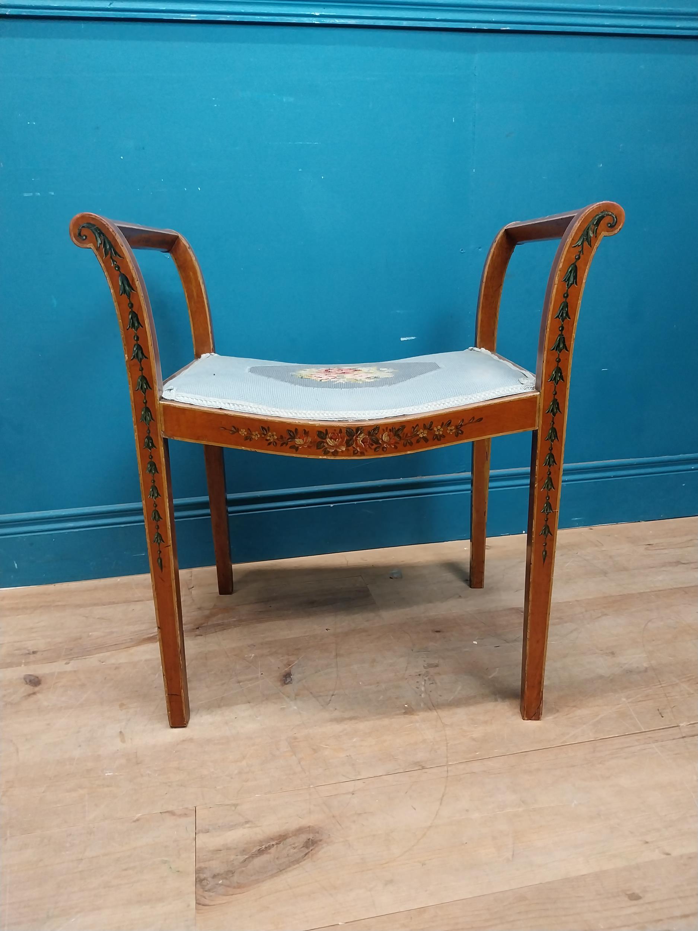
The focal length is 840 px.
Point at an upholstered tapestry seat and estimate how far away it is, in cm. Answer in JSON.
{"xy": [347, 386], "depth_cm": 106.3}
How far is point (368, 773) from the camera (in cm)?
98.9
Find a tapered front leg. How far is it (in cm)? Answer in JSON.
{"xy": [145, 444], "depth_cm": 99.5}
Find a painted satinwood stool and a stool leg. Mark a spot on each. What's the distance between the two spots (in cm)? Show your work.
Painted satinwood stool: pixel (349, 410), depth: about 97.0 cm
Stool leg: pixel (166, 581), depth: about 103.7 cm
Offset across the image: about 30.4 cm
Depth offset = 103.7 - 97.0 = 6.7 cm
Distance = sqrt(offset across the image^2 + depth offset^2) = sqrt(30.4^2 + 6.7^2) = 31.1 cm
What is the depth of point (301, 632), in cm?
128.2
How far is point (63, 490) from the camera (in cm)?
144.2
